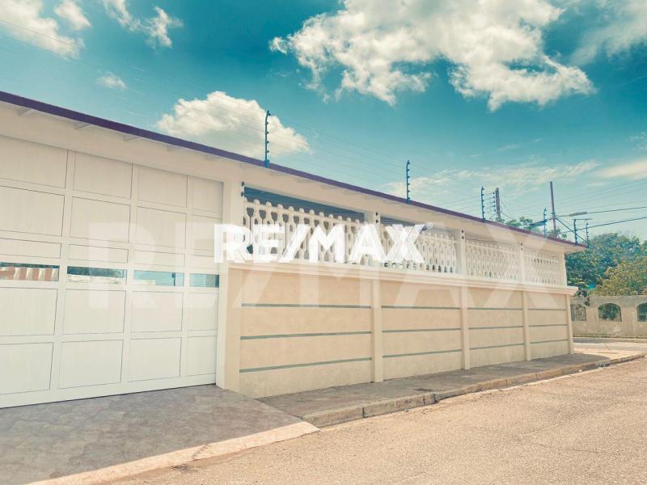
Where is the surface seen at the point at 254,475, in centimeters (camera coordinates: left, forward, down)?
(64, 427, 217)

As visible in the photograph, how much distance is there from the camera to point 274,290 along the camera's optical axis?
7.82 metres

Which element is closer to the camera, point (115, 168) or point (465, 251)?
point (115, 168)

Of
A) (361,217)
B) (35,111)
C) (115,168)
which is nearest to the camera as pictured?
(35,111)

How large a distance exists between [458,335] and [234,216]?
6.88 meters

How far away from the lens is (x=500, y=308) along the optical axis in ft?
42.5

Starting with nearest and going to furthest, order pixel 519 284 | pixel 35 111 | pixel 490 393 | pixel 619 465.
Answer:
pixel 619 465, pixel 35 111, pixel 490 393, pixel 519 284

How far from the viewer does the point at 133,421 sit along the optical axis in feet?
17.5

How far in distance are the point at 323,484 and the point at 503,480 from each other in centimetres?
158

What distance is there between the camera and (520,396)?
8.38 meters

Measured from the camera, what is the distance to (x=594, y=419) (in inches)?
250

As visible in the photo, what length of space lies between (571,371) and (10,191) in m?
12.9

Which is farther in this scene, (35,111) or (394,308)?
(394,308)

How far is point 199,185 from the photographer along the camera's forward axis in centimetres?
744

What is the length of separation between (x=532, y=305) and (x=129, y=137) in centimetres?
1275

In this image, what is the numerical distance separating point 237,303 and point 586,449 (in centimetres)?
497

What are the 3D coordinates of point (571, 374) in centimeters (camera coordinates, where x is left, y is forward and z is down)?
(-632, 1171, 337)

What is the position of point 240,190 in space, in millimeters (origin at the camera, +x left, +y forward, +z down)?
(1368, 7582, -861)

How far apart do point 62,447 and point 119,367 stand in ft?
5.91

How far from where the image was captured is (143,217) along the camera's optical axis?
22.2ft

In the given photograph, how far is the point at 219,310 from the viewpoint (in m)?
7.32

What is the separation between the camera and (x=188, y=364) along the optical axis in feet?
22.8

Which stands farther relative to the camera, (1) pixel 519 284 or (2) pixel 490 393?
(1) pixel 519 284
